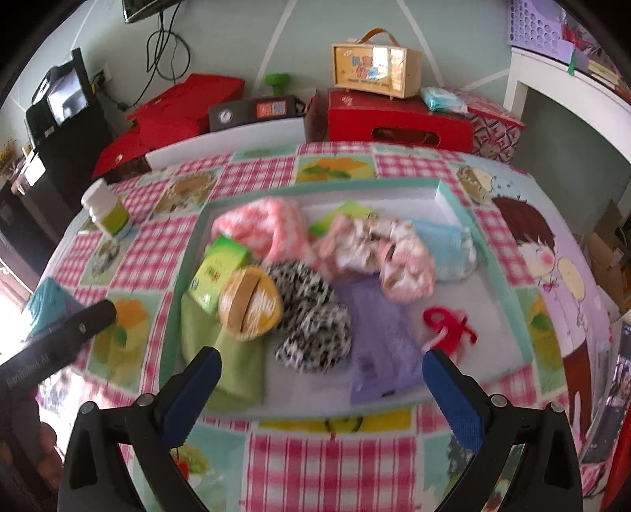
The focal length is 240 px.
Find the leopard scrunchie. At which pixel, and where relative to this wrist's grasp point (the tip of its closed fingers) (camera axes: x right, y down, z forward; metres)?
[316, 319], offset (-0.003, -0.010, 0.023)

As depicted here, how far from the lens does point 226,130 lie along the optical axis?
399mm

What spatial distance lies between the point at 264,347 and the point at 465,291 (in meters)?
0.186

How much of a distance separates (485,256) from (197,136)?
557 mm

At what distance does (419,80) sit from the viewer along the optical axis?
0.411 metres

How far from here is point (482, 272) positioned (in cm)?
19.9

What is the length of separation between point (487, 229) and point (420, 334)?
0.576ft

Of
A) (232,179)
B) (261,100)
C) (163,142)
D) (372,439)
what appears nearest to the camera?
(372,439)

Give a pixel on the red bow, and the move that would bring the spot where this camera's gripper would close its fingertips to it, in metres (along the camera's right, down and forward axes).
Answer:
[446, 323], offset (0.093, -0.002, 0.031)

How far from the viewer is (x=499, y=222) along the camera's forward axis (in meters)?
0.249

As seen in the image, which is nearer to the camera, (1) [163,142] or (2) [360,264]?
(2) [360,264]

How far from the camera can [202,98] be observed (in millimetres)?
413

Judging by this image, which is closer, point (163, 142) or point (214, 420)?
point (214, 420)

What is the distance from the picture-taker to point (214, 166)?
36.7 centimetres

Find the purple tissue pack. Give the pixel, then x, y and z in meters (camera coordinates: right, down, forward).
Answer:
[379, 347], at (0.042, 0.049, 0.163)

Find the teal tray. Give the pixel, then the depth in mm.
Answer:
[509, 292], 162 mm

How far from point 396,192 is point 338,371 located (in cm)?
21.5

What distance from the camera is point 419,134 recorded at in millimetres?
417

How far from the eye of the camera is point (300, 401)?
160mm

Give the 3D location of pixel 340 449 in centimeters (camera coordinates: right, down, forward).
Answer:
(1.4, 12.1, 13.9)

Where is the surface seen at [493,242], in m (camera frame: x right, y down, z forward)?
(0.205, -0.041, 0.232)
